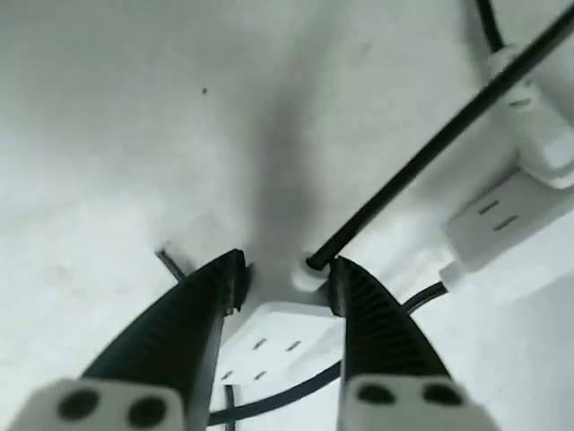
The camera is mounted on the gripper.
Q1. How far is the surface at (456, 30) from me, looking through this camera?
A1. 11.3 cm

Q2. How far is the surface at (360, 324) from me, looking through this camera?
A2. 9.9 cm

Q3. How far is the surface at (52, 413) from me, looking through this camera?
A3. 6.7 cm

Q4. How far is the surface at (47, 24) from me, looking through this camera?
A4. 10.5 cm

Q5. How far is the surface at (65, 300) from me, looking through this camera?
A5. 14.7 cm

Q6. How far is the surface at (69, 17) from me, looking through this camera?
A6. 10.5 cm

